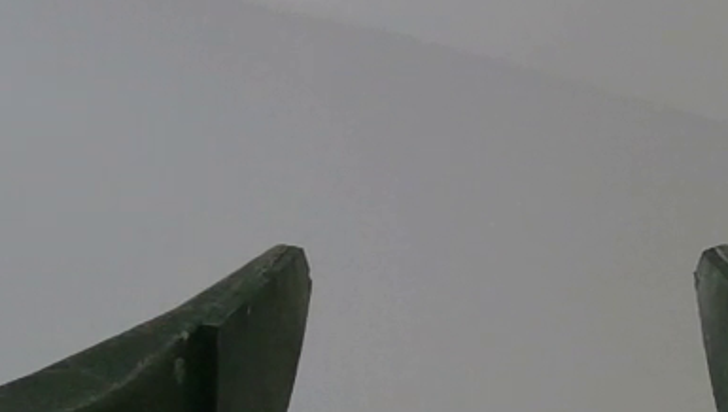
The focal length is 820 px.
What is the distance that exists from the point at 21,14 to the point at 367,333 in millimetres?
298

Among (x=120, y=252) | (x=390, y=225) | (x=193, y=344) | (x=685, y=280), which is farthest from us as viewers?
(x=685, y=280)

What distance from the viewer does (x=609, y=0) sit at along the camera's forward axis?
0.501 metres

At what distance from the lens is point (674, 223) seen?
625mm

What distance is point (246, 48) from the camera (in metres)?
0.579

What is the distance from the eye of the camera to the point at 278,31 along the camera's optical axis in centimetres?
58.7

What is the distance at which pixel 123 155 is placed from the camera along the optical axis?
1.788 ft

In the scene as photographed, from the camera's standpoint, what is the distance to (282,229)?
1.828 ft

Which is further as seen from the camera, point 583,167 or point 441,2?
point 583,167

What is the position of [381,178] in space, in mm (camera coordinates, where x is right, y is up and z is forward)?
(14, 20, 580)

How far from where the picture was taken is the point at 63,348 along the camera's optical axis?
1.676ft

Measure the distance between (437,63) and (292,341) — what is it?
1.592ft

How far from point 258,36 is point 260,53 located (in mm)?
13

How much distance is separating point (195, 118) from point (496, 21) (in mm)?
211

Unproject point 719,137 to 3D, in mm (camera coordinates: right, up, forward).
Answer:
(301, 58, 653)

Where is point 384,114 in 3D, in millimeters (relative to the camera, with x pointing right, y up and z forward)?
(17, 66, 591)

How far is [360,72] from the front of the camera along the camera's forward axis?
59.4 cm

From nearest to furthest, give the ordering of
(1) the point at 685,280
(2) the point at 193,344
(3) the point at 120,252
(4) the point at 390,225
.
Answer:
(2) the point at 193,344 < (3) the point at 120,252 < (4) the point at 390,225 < (1) the point at 685,280

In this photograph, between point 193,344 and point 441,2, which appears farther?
point 441,2

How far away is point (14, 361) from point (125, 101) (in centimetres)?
16.9

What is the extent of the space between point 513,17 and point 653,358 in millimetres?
274

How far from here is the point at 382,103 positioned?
59.3 centimetres
